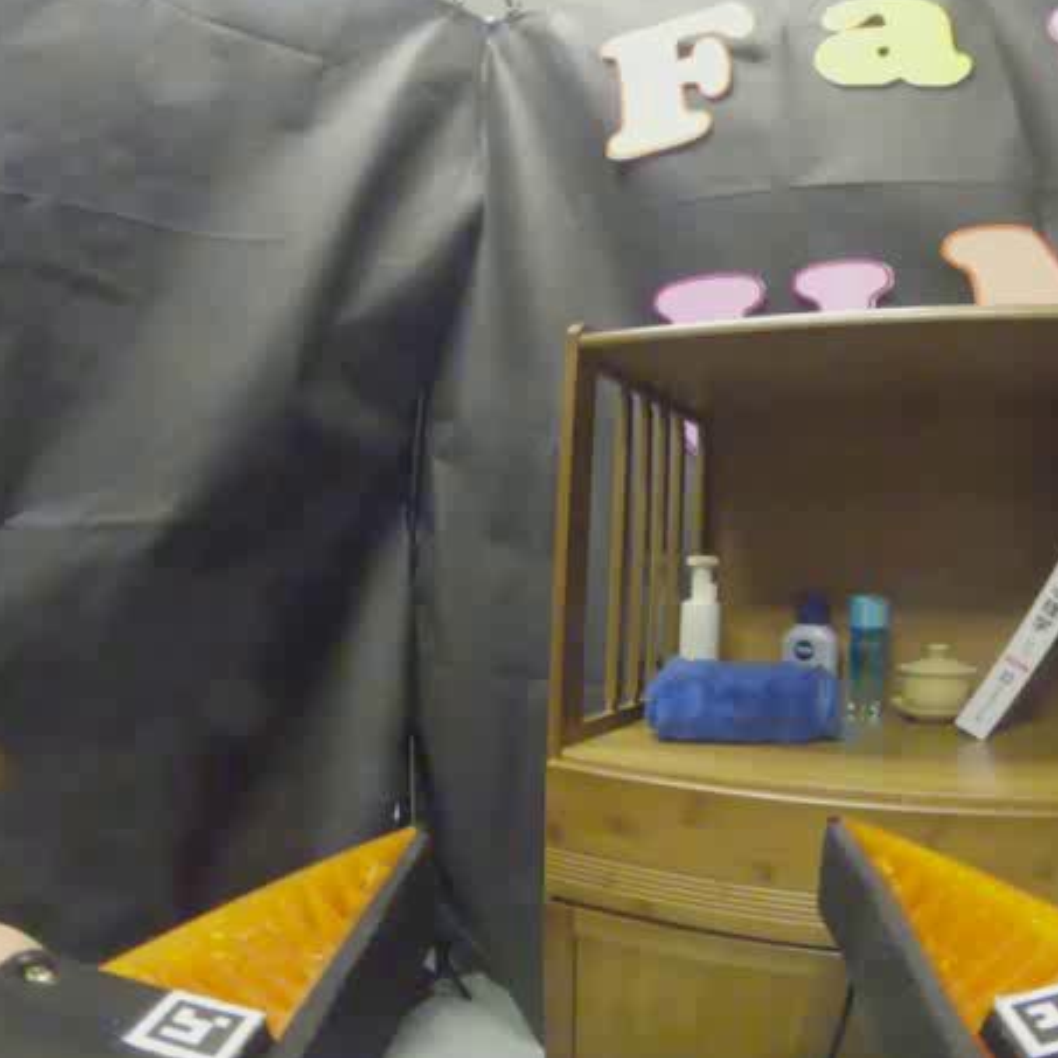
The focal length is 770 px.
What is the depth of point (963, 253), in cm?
87.3
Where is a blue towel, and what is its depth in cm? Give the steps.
Position in the image: (720, 701)
Edge pixels: (648, 699), (837, 704)
Size in pixels = sqrt((837 - 648)^2 + (704 - 699)^2) = 189 px
True size: about 16.6 cm
Depth = focal length * true size / size in pixels = 770 * 16.6 / 189 = 67.6 cm
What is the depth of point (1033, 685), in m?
0.744
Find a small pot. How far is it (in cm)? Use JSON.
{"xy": [937, 678], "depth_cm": 71.1}
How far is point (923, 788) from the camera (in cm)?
49.7
